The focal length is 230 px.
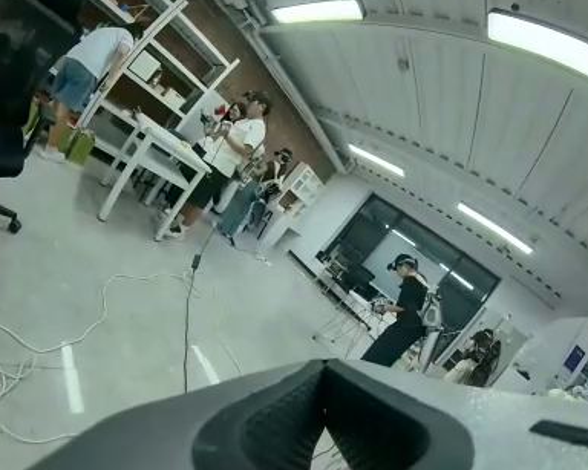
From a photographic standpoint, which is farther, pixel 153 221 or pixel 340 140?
pixel 340 140

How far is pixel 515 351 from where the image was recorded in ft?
8.73

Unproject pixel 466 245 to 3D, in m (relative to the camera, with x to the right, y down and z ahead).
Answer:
(3.566, 0.189, 4.050)

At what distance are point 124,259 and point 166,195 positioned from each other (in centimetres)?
163.3

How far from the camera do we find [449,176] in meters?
2.82

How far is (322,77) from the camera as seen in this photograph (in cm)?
347.9

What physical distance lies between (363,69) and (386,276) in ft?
13.02

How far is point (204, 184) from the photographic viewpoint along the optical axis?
2.14m

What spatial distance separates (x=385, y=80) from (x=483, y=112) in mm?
1296

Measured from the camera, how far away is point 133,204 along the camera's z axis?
2.24 metres

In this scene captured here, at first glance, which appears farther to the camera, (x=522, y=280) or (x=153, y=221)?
(x=522, y=280)

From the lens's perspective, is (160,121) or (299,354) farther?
(160,121)

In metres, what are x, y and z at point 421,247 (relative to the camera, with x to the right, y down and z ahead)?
(2.768, 0.248, 4.563)

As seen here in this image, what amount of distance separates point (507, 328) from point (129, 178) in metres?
6.25

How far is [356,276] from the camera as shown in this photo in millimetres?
4757

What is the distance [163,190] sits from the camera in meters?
2.94

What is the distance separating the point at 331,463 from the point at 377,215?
16.037 feet

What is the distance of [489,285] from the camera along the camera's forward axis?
11.930ft

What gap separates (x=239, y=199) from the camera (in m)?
3.55

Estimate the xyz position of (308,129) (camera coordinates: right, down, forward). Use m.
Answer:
(0.293, -2.369, 4.952)

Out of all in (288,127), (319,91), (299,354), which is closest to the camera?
(299,354)

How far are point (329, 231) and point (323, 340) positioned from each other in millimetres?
3191

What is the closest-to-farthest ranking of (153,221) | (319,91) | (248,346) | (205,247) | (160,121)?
1. (248,346)
2. (153,221)
3. (205,247)
4. (160,121)
5. (319,91)
